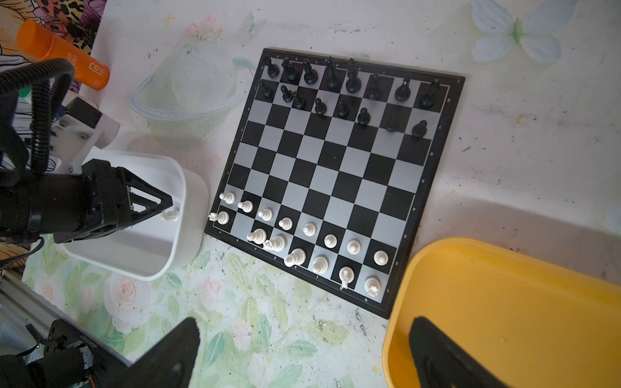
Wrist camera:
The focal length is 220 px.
finger-to-yellow tray seen at [529, 316] gap ... 11.1 inches
the black chessmen seen at [352, 85] approach depth from the fingertips ... 10.3 inches
forward distance from the fingertips along the gripper's axis to the board seen at [337, 174] ... 8.4 inches
EE-frame vertical error the black chessmen seen at [352, 85] ... Up: 3.5 inches
the black chessmen seen at [352, 85] left-right offset relative to the gripper ... Right: 2.6 inches
left/right shift for the board seen at [337, 174] ... Right: 1.8 inches
